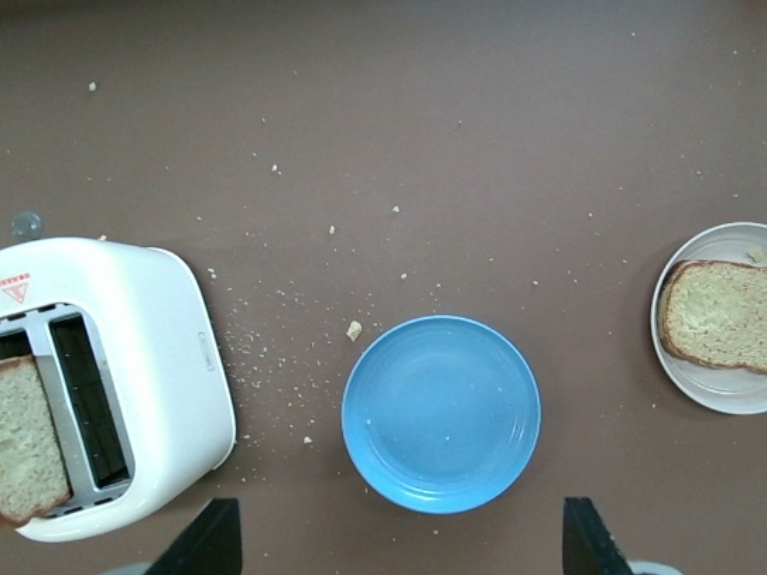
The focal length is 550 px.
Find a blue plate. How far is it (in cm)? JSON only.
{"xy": [441, 401], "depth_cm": 56.2}
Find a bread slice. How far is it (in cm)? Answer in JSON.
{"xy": [726, 311], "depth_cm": 55.6}
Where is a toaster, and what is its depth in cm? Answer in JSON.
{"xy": [112, 321], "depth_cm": 39.5}
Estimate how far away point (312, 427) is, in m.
0.562
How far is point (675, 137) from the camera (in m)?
0.578
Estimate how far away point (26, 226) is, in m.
0.415
